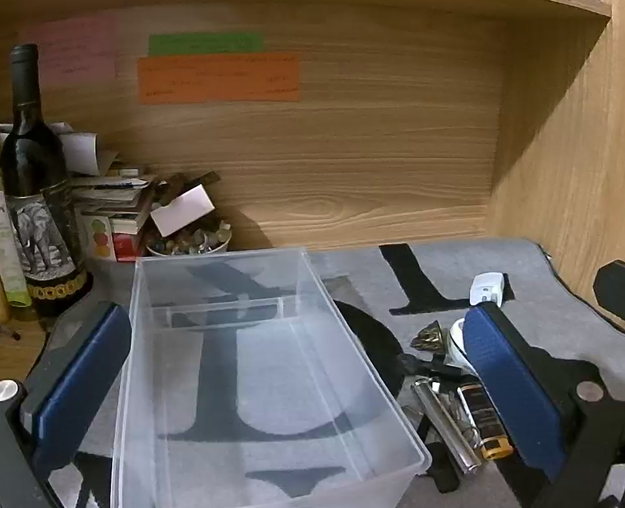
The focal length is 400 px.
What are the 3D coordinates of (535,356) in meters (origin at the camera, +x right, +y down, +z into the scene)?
(0.053, 0.026, 0.083)

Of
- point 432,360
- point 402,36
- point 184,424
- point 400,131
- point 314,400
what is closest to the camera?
point 184,424

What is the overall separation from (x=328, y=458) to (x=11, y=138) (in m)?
0.374

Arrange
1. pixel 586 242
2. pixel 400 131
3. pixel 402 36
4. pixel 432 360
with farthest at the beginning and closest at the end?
pixel 400 131
pixel 402 36
pixel 586 242
pixel 432 360

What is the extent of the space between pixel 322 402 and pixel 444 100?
1.447 ft

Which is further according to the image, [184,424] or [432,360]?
[432,360]

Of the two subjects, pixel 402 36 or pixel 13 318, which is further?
pixel 402 36

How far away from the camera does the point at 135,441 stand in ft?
0.693

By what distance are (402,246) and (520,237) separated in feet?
0.614

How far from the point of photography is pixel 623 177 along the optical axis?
0.341m

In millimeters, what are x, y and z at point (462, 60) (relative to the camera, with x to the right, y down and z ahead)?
(222, -271, 502)

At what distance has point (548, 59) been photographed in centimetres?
41.5

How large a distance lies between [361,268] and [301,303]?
0.430 ft

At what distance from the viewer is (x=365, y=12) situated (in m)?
0.450

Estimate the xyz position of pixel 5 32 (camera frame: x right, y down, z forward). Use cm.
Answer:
(-41.2, -27.6, 35.4)

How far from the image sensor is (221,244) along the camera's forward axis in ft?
1.583

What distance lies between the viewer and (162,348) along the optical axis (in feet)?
1.168

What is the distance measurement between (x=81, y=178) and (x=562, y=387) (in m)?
0.464

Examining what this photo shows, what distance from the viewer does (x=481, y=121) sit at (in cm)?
55.2

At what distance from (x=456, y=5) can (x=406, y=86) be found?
143 millimetres

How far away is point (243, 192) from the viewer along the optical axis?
534 mm

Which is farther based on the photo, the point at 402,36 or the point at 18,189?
the point at 402,36

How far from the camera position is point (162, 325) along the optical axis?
380 mm
